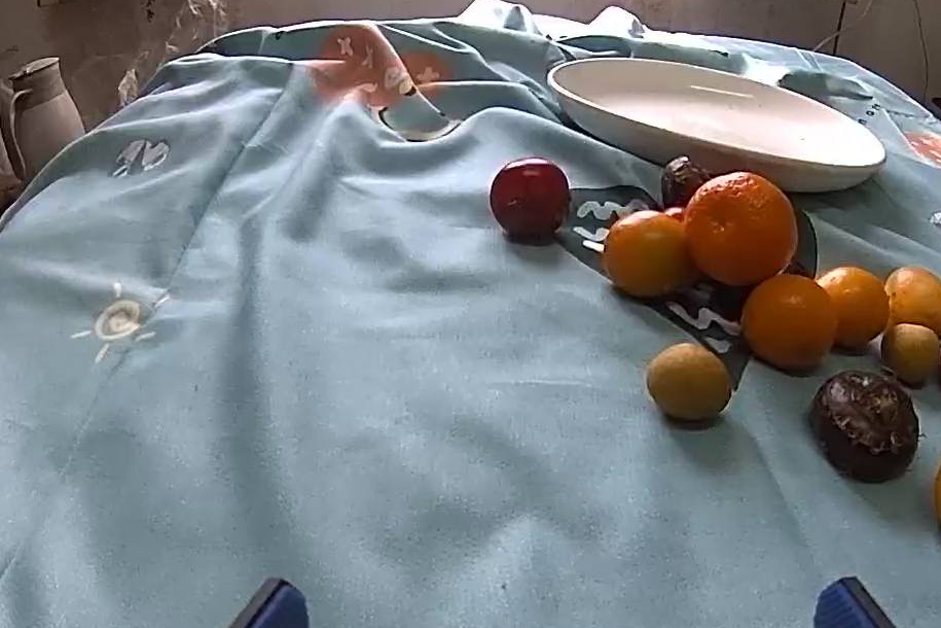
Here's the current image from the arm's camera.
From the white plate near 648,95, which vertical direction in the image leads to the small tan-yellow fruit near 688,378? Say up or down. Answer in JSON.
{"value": "down"}
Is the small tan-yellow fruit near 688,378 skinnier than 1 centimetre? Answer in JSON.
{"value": false}
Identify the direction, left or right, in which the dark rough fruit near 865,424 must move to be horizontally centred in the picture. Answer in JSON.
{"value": "left"}
